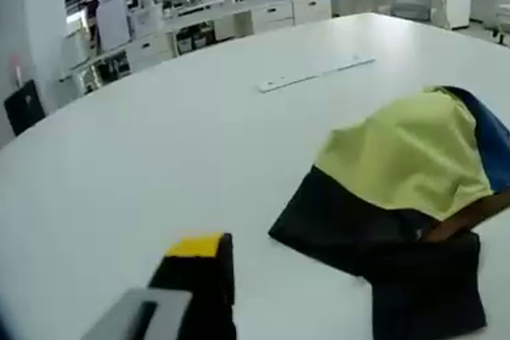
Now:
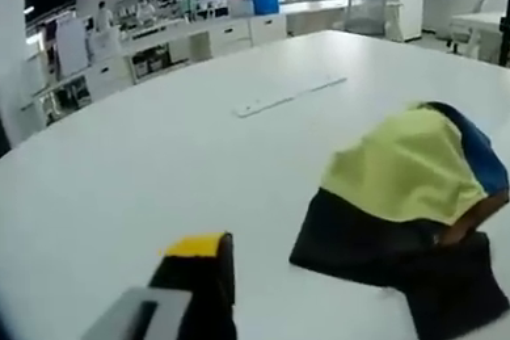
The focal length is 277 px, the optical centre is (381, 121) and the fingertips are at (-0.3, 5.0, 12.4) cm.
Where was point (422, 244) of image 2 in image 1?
[402, 236]
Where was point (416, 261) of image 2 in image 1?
[396, 254]
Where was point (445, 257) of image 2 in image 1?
[427, 254]
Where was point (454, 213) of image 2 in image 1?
[449, 208]
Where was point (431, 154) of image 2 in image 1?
[435, 141]
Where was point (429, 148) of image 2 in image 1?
[434, 135]
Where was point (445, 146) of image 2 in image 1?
[451, 133]
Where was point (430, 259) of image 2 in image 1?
[411, 253]
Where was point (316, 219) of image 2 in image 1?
[304, 197]
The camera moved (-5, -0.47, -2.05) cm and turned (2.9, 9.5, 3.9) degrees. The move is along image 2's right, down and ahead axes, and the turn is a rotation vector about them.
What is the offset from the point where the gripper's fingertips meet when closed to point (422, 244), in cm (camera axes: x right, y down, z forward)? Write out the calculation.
Match in image 1: (402, 236)
Lens distortion: noticeable, but triangulation still works here
Corrected for the turn = (402, 236) rotated by (-2.9, -9.5, -3.9) degrees = (364, 253)
Shift in x = 364 − 422 = -58 px
Pixels from centre = 364 − 381 = -17 px
Depth = (focal length × move right − pixels from centre × move ahead) ÷ shift = (277 × (-5) − (-17) × (-2.05)) ÷ (-58) = (-1385 − 34.85) ÷ (-58) = -1419.85 ÷ (-58) = 24.5 cm
Right of the camera ≈ 3.9 cm
Down from the camera ≈ 11.7 cm
From the fingertips = (right, down, depth) − fingertips = (3.9, 11.7, 24.5) − (-0.3, 5.0, 12.4) = (4.2, 6.7, 12.1) cm
Would the fingertips close on that exact spot? no
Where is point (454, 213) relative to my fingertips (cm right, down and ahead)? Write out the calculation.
Match in image 1: (449, 208)
Lens distortion: small
Corrected for the turn = (449, 208) rotated by (-2.9, -9.5, -3.9) degrees = (409, 218)
Shift in x = 409 − 454 = -45 px
Pixels from centre = 409 − 381 = 28 px
Depth = (focal length × move right − pixels from centre × move ahead) ÷ shift = (277 × (-5) − 28 × (-2.05)) ÷ (-45) = (-1385 − (-57.4)) ÷ (-45) = -1327.6 ÷ (-45) = 29.5 cm
Right of the camera ≈ 8.3 cm
Down from the camera ≈ 10.4 cm
From the fingertips = (right, down, depth) − fingertips = (8.3, 10.4, 29.5) − (-0.3, 5.0, 12.4) = (8.6, 5.4, 17.1) cm
Would the fingertips close on that exact spot? no
